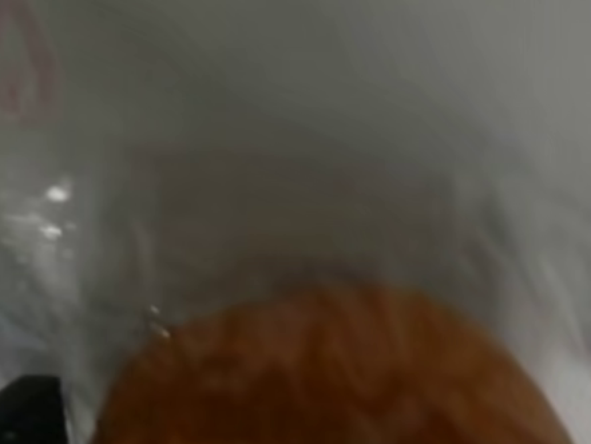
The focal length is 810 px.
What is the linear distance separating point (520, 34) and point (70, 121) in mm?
53

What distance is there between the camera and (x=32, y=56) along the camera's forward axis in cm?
9.2

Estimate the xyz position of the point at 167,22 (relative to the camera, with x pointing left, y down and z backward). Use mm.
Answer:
(14, -22, -91)

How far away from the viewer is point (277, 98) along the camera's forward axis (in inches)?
3.80

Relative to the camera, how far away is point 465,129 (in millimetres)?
100

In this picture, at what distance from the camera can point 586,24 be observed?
0.091 meters

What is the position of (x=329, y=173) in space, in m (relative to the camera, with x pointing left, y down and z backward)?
(-0.004, -0.006, -0.103)

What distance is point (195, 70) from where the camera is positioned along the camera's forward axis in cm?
9.4

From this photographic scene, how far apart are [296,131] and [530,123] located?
2.9 centimetres

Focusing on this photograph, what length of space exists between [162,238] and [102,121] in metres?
0.018

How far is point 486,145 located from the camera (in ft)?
0.332

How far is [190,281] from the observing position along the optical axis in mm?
111

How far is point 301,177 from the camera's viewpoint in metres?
0.103
